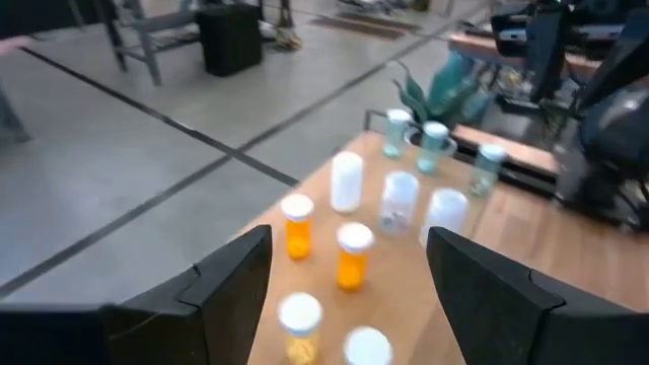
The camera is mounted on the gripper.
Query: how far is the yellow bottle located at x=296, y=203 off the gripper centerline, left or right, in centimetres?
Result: Left: 3.7 centimetres.
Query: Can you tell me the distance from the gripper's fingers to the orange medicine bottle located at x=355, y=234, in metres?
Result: 0.150 metres.
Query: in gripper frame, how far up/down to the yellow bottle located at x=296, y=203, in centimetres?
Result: Down: 5.6 centimetres.
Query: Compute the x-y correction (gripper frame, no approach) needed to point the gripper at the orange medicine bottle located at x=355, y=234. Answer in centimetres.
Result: Right: 1.2 centimetres, down: 6.9 centimetres.
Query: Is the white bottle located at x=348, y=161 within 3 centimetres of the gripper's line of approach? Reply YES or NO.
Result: NO.
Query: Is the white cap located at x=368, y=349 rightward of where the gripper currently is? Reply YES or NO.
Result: YES.
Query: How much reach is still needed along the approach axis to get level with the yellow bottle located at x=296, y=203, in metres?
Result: 0.166 metres.
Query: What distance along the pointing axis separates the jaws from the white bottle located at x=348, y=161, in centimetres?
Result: 23.6 centimetres.
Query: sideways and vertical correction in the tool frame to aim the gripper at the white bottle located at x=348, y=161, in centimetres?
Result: Right: 1.2 centimetres, down: 3.9 centimetres.
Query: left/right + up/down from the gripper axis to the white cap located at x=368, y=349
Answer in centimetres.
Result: Right: 1.4 centimetres, down: 9.8 centimetres.
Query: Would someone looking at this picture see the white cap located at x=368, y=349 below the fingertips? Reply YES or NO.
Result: YES.
